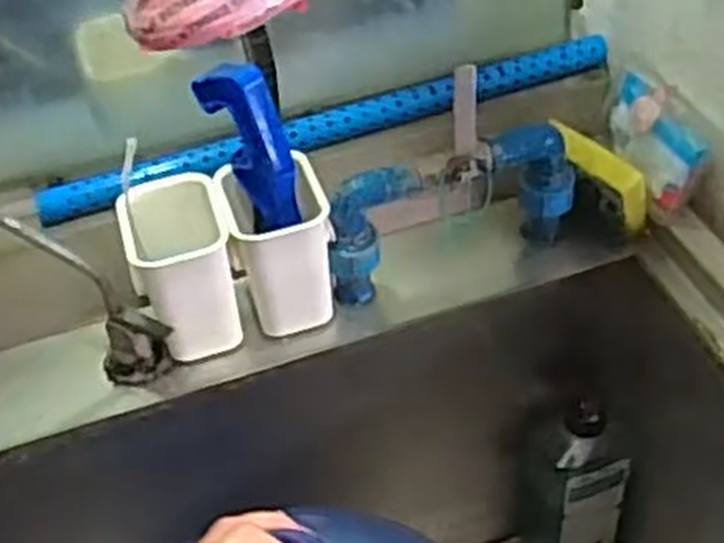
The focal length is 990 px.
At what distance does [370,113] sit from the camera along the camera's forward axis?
0.82 m

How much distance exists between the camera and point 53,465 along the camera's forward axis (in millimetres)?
1006

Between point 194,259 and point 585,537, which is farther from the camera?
point 585,537

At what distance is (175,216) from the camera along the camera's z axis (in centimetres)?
75.6

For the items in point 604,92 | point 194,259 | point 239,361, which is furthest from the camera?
point 604,92

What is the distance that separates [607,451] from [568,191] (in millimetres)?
273

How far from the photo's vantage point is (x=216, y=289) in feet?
2.34

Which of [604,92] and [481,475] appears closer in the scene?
[604,92]

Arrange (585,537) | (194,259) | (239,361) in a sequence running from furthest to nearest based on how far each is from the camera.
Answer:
(585,537)
(239,361)
(194,259)

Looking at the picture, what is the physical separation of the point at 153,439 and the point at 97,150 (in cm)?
23.7

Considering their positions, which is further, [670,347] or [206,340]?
[670,347]

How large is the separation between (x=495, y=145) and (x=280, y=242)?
179 mm

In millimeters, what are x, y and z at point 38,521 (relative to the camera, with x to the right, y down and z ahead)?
(-329, 254, 1000)

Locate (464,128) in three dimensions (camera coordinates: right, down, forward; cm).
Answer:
(7.1, -9.9, 69.0)

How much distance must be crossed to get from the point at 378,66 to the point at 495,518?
0.52m

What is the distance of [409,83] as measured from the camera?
2.755 ft

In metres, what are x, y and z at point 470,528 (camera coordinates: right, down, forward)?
(0.119, 0.283, 1.093)

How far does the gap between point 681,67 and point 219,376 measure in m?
0.44

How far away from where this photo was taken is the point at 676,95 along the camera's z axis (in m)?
0.79

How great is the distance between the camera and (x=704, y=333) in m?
0.74

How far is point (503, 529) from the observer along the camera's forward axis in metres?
1.07

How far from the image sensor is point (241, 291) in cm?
76.0

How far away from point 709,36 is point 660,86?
0.06m
